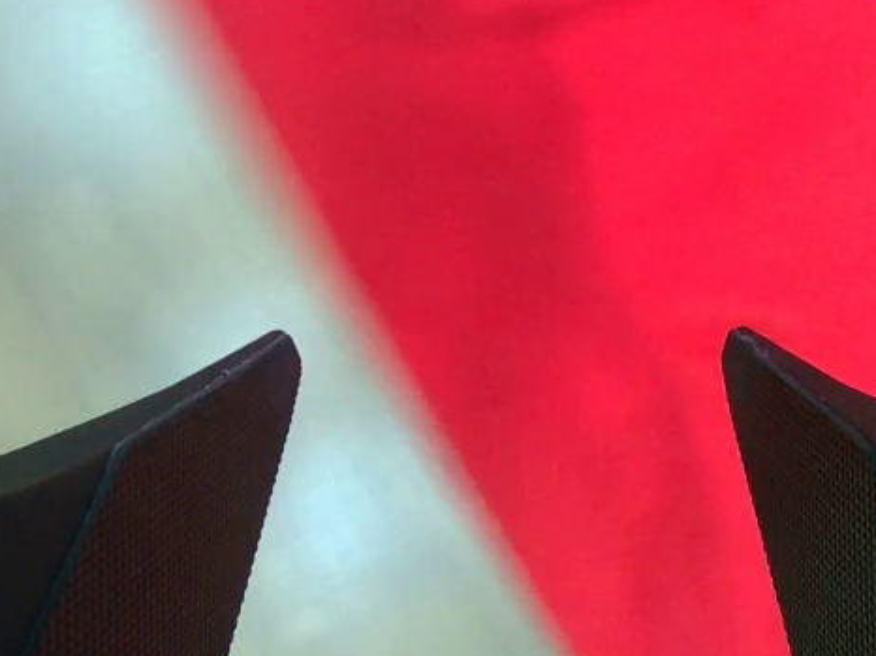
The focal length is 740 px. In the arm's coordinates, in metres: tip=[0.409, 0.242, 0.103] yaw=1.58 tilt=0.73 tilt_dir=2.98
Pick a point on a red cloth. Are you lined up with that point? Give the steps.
Red cloth: at (625, 76)
Spot straight below the gripper: (476, 271)
Offset right in the picture ≈ 0.046 m
Offset up in the picture ≈ 0.059 m
Picture right, in the arm's axes = (cos(yaw), sin(yaw)) = (cos(1.58), sin(1.58)) = (-0.009, 1.000)
Picture up, in the arm's axes = (-sin(yaw), cos(yaw)) = (-1.000, -0.009)
Move = offset right × picture right + offset up × picture up = 0.046 × (-0.009, 1.000) + 0.059 × (-1.000, -0.009) = (-0.059, 0.045) m
Goal = tip + move = (0.409, 0.242) + (-0.059, 0.045) = (0.350, 0.287) m
Distance to move = √((-0.059)² + 0.045²) = 0.074 m
Lined up (within 0.02 m)? 0.074 ≥ 0.02, so no
